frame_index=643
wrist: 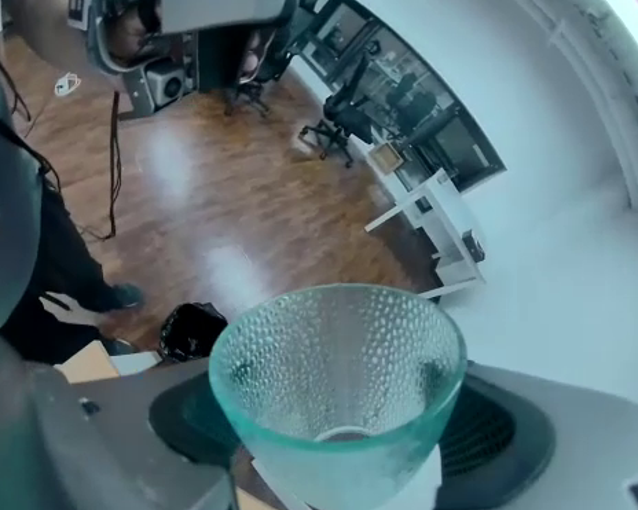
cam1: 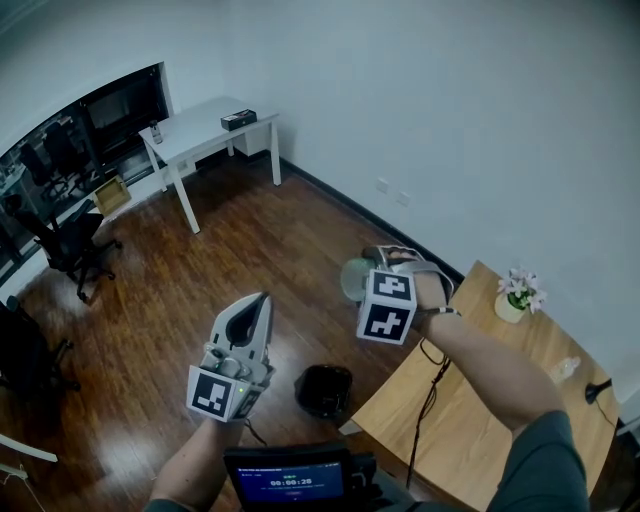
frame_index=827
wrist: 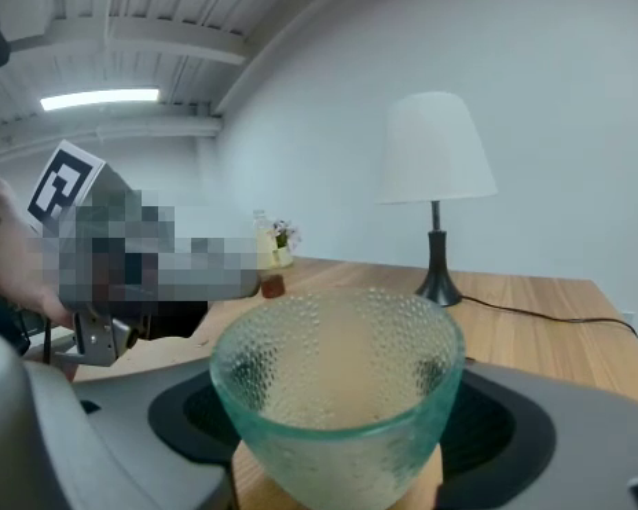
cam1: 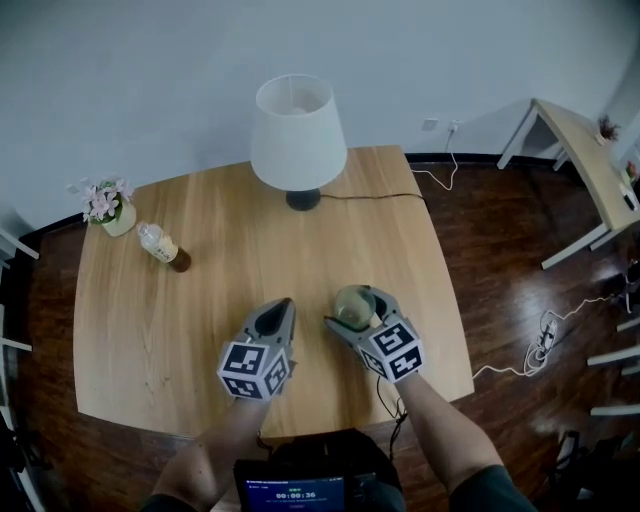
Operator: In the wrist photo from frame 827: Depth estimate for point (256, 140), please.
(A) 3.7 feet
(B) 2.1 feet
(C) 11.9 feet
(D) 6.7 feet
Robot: (D) 6.7 feet
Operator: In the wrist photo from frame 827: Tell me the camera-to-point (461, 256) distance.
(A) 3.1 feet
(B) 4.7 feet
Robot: (A) 3.1 feet
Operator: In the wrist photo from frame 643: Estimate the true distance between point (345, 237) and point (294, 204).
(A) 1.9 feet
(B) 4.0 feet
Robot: (A) 1.9 feet
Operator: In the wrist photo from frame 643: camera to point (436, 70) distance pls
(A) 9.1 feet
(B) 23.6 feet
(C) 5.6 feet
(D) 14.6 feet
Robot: (C) 5.6 feet
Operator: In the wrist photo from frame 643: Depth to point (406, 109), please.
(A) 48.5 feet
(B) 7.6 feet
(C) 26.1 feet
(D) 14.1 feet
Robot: (B) 7.6 feet
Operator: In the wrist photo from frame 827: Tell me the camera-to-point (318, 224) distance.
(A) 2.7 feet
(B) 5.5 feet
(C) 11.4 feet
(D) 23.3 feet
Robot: (B) 5.5 feet
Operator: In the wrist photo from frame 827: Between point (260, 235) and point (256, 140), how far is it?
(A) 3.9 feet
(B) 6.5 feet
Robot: (B) 6.5 feet
